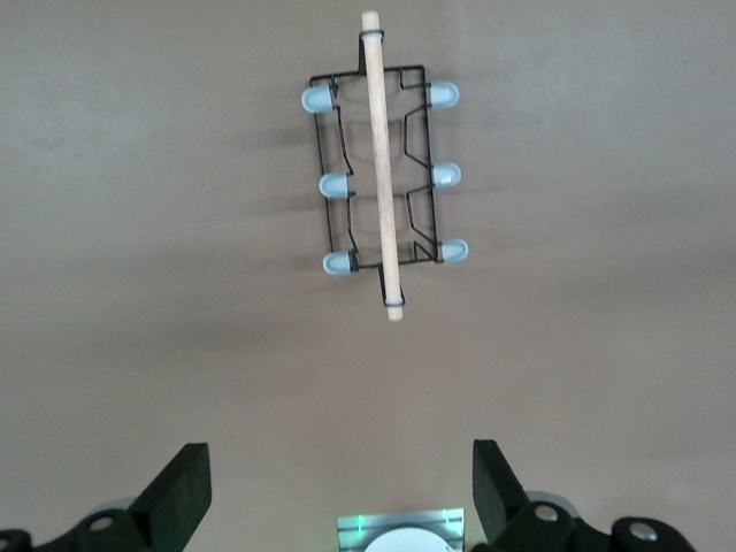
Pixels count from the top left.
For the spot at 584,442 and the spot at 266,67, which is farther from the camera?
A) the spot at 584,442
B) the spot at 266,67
A) the spot at 584,442
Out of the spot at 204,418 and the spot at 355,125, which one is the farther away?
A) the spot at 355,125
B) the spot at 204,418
B) the spot at 204,418
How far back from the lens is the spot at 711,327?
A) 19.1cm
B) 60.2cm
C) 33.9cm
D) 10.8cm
B) 60.2cm
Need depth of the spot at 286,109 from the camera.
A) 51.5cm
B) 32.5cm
A) 51.5cm
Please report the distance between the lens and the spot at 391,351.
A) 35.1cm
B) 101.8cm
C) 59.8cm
C) 59.8cm
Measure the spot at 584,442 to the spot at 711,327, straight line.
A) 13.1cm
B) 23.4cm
B) 23.4cm
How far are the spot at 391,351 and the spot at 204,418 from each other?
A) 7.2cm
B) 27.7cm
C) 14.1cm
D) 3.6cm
B) 27.7cm
